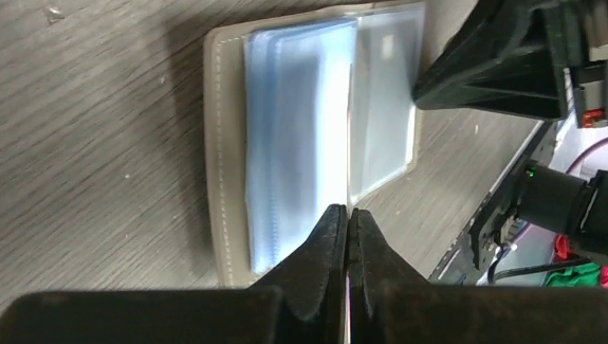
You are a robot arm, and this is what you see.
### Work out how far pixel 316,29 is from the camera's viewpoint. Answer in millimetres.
174 mm

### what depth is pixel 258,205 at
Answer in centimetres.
18.4 cm

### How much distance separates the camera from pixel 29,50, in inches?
4.8 in

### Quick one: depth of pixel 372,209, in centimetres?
27.4 cm

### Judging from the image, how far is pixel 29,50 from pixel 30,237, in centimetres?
5.3 cm

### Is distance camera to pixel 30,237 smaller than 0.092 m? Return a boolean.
False

